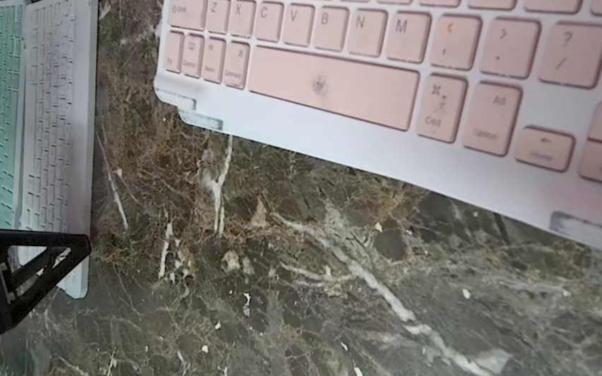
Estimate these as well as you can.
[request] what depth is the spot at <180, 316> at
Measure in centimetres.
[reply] I'd say 31.8 centimetres.
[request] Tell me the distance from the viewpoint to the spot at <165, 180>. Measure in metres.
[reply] I'd estimate 0.328 metres.
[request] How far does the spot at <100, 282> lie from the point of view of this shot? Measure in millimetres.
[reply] Its depth is about 394 millimetres.
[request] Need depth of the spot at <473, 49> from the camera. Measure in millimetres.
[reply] 132 millimetres or so.
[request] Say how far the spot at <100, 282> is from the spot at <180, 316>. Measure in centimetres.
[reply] Just about 11.3 centimetres.
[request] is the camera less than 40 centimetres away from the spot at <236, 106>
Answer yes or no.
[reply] yes
